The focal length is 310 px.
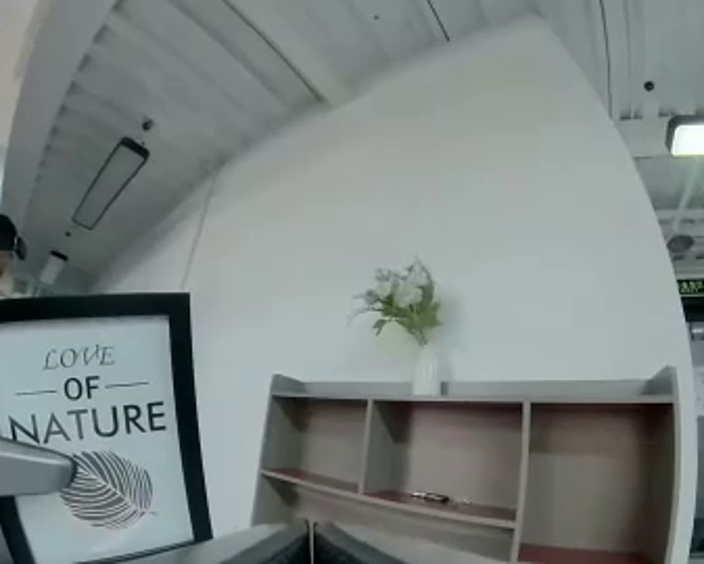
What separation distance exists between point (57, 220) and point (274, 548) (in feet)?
12.572

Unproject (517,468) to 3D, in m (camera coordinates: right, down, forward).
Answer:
(0.361, 0.370, 0.556)

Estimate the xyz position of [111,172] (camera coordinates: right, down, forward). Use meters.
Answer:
(-1.464, -0.775, 1.691)

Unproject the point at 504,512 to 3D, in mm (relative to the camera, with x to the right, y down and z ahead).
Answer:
(314, 424, 482)

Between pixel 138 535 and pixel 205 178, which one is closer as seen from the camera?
pixel 138 535

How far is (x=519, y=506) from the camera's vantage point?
1.397 feet

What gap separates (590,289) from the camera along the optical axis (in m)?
0.660

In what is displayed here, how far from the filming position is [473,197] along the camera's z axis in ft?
3.076

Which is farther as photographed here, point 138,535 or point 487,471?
point 487,471

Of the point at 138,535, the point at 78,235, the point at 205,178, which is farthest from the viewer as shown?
the point at 78,235

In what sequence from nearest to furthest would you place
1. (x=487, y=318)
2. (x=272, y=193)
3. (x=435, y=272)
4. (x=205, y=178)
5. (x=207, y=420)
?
(x=487, y=318) < (x=435, y=272) < (x=207, y=420) < (x=272, y=193) < (x=205, y=178)

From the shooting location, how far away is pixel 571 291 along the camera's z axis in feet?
2.231

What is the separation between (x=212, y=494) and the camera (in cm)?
93.1

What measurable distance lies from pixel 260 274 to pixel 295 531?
1299mm

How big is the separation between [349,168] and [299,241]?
1.197 ft

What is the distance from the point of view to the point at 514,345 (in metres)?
0.690

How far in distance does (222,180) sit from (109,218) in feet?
4.991

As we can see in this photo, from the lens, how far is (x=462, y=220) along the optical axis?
3.022 ft

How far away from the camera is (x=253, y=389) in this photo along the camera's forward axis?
3.438 feet

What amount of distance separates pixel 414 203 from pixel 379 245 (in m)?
0.177

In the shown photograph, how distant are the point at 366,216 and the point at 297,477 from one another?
86.6 centimetres

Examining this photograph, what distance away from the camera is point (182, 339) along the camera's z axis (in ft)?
0.651

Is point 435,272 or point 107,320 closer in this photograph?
point 107,320
